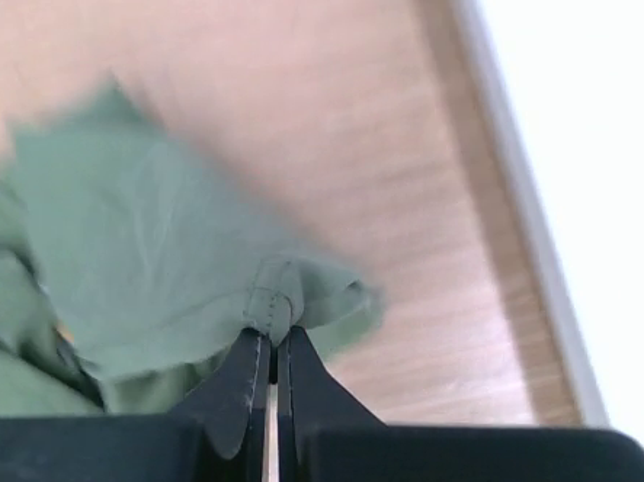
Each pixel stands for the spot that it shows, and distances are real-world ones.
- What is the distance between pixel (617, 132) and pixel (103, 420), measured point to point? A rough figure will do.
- 32 cm
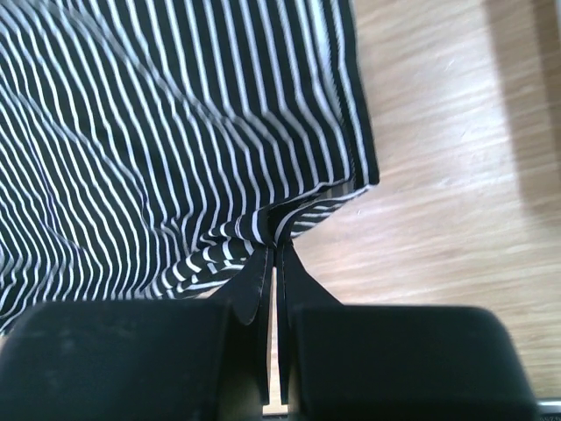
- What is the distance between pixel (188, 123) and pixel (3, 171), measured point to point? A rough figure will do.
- 16 cm
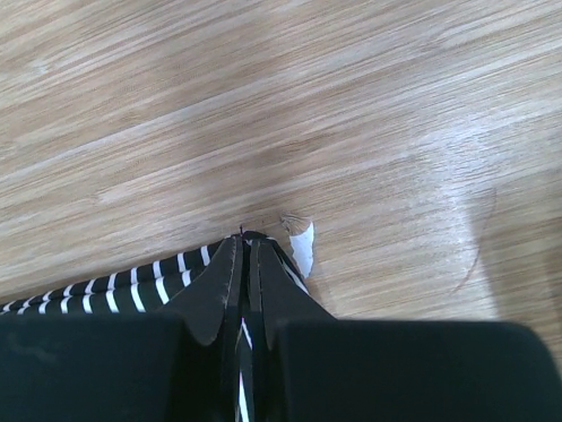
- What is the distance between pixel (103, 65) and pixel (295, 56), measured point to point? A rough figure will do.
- 7 cm
